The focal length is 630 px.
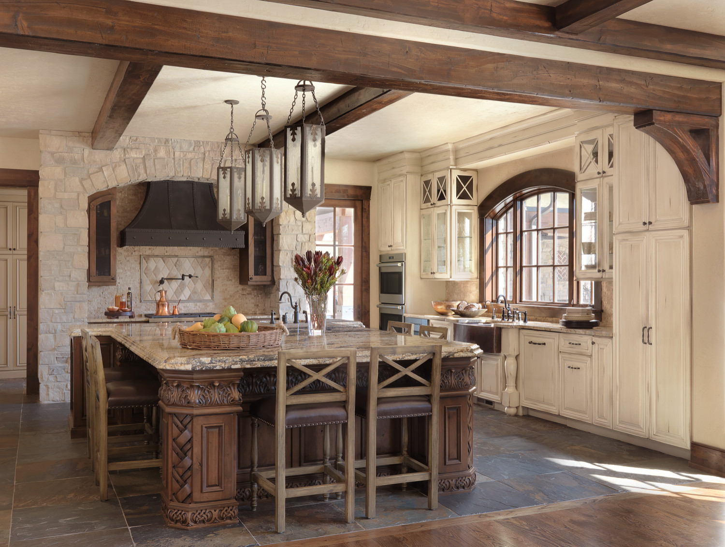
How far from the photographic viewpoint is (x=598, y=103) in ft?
13.3

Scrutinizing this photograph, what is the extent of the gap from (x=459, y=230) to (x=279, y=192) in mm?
3801

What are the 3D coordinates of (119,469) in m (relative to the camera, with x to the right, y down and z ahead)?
(-1.43, 1.15, 3.74)

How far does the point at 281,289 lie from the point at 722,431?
16.9 feet

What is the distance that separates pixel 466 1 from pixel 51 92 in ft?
12.3

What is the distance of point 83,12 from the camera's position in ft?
9.61

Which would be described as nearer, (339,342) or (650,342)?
(339,342)

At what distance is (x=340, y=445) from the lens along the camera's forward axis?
3.80 meters

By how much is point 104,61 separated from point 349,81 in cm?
214

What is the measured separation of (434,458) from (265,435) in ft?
3.25

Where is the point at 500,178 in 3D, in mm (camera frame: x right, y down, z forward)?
(1589, -1093, 7305)

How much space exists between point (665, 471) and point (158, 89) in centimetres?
484

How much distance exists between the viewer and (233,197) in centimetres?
472

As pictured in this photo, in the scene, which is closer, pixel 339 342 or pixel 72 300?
pixel 339 342

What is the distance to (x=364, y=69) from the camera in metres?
3.46

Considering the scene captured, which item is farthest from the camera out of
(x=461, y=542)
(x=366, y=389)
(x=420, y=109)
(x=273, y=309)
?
(x=273, y=309)

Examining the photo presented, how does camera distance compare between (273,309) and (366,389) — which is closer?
(366,389)

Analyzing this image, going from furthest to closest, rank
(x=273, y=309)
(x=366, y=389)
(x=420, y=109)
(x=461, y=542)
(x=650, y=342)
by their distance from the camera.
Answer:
(x=273, y=309)
(x=420, y=109)
(x=650, y=342)
(x=366, y=389)
(x=461, y=542)

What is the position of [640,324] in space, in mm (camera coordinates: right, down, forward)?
(2113, 387, 4820)

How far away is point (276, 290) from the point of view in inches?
319

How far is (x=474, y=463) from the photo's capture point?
14.4ft

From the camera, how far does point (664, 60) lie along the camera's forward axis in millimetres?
4262

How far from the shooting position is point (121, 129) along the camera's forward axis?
596 cm
